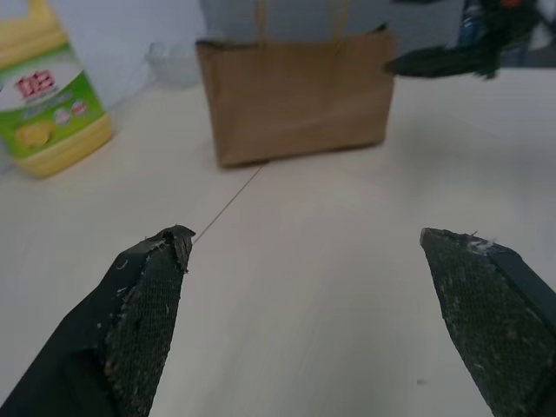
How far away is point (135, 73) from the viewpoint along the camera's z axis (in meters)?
0.71

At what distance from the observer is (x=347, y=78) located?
14.26 inches

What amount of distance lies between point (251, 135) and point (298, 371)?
0.27 meters

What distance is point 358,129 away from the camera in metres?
0.40

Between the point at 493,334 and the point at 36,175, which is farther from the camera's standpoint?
the point at 36,175

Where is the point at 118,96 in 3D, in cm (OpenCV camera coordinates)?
(-32.4, -22.8, 69.1)

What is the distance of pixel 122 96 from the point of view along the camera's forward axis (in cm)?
69.8

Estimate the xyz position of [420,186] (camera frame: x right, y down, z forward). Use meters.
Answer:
(0.149, -0.023, 0.356)

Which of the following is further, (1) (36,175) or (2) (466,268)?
(1) (36,175)

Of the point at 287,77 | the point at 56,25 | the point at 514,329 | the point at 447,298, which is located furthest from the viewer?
the point at 56,25

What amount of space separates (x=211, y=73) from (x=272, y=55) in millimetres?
66

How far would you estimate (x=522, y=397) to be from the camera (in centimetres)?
6.2

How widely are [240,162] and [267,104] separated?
0.10 m

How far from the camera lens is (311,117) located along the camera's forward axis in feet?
1.29

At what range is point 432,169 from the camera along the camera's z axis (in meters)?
0.37

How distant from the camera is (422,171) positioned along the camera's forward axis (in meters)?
0.37

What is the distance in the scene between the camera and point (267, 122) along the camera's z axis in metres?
0.39

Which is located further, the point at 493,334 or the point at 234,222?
the point at 234,222

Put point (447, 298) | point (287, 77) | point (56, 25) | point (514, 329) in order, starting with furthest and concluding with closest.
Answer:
point (56, 25)
point (287, 77)
point (447, 298)
point (514, 329)

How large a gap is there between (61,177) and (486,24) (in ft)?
1.80

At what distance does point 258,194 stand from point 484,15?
26.2 cm

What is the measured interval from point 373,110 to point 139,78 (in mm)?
548

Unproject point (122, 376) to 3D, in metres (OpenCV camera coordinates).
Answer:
(-0.028, 0.030, 0.061)
